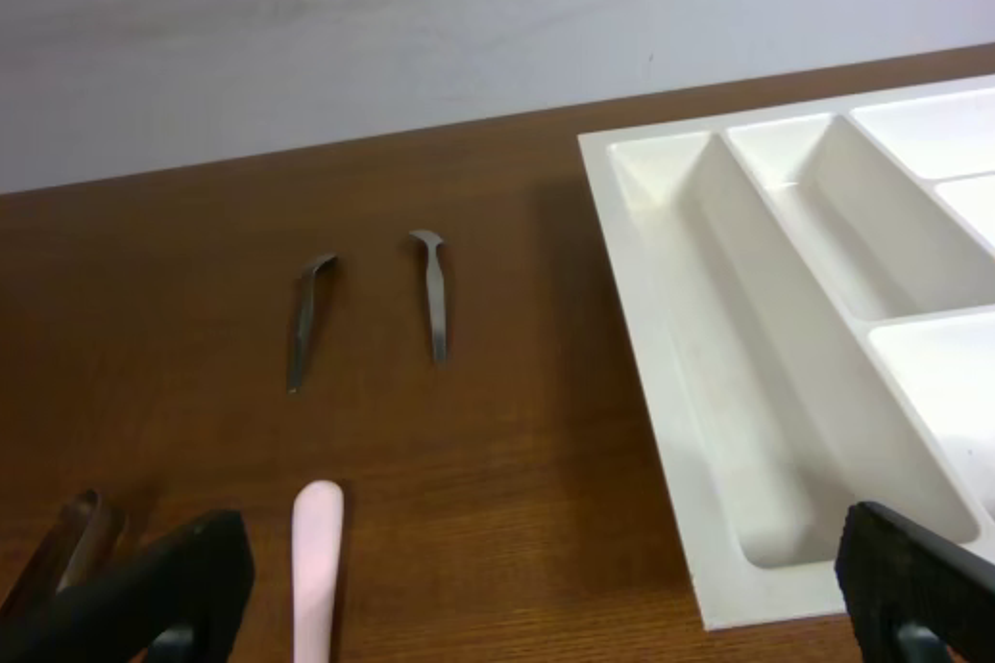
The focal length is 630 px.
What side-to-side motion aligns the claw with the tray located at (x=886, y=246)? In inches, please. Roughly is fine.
Right 8 in.
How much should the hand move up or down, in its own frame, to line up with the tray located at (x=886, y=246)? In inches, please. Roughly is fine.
Down 2 in.
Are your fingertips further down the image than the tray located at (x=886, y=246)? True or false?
True.
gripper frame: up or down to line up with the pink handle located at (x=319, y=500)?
Down.
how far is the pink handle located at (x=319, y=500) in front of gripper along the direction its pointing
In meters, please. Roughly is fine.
0.14 m.
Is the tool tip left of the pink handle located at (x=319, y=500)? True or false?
False.
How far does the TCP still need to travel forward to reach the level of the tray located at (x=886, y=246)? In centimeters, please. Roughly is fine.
27 cm.
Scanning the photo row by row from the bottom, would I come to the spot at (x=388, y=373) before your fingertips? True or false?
False.
